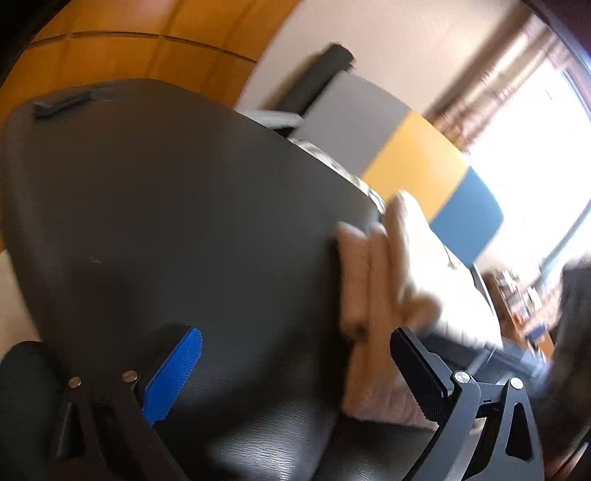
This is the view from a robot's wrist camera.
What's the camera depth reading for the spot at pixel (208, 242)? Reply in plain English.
From the look of it, the spot at pixel (208, 242) is 18.6cm from the camera.
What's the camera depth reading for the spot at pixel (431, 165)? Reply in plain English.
From the look of it, the spot at pixel (431, 165) is 81.9cm from the camera.
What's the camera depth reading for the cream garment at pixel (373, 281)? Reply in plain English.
From the look of it, the cream garment at pixel (373, 281) is 19.5cm from the camera.
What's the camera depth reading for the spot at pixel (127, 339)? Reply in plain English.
From the look of it, the spot at pixel (127, 339) is 10.5cm from the camera.
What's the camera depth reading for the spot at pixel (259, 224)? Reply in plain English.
From the look of it, the spot at pixel (259, 224) is 23.6cm from the camera.
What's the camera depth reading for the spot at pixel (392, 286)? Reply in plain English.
From the look of it, the spot at pixel (392, 286) is 17.7cm from the camera.
